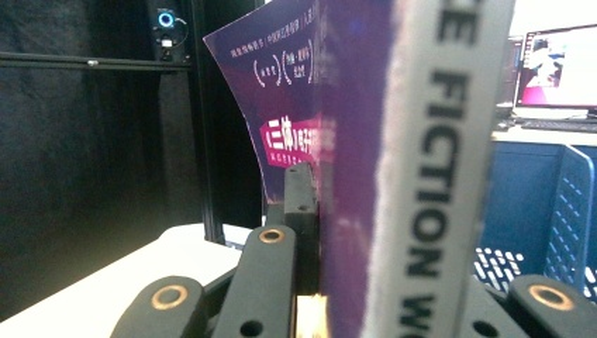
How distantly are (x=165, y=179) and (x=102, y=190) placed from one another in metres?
0.32

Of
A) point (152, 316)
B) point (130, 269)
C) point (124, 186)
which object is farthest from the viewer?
point (124, 186)

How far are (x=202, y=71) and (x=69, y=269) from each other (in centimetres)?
101.1

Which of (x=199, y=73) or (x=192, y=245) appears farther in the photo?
(x=199, y=73)

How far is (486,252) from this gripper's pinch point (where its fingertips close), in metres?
0.36

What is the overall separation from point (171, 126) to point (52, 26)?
23.31 inches

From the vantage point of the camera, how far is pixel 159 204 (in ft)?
5.04

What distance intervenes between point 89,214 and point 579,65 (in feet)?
7.55

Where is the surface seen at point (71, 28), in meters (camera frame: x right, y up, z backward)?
(-0.829, 0.511, -1.110)

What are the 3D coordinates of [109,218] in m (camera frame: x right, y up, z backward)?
(-0.808, -0.216, -1.302)

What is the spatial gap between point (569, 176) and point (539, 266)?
0.385ft

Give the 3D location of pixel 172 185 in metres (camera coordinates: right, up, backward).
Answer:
(-0.650, -0.086, -1.584)

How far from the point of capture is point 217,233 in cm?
171.4

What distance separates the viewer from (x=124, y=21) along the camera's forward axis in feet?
4.20

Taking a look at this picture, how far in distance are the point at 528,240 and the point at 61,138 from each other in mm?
1368

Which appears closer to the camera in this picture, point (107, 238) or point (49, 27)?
point (49, 27)

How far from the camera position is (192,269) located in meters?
0.59

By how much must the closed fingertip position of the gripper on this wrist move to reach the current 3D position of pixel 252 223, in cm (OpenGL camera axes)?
(-25.6, -29.2, -156.1)

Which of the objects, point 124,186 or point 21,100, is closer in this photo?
point 21,100

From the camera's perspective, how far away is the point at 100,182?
1249mm

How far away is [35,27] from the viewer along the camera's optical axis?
3.356 feet

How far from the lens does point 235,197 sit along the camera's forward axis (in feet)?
5.46

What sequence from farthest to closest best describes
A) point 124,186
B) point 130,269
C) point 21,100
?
point 124,186 → point 21,100 → point 130,269

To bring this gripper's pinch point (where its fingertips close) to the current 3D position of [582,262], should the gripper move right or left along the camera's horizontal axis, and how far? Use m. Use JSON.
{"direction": "right", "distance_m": 0.230}

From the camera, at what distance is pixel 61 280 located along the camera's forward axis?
1149 mm

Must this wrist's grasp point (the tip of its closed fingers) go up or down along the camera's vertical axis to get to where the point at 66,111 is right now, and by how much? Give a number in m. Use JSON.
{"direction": "up", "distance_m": 0.214}

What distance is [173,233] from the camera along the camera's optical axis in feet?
5.35
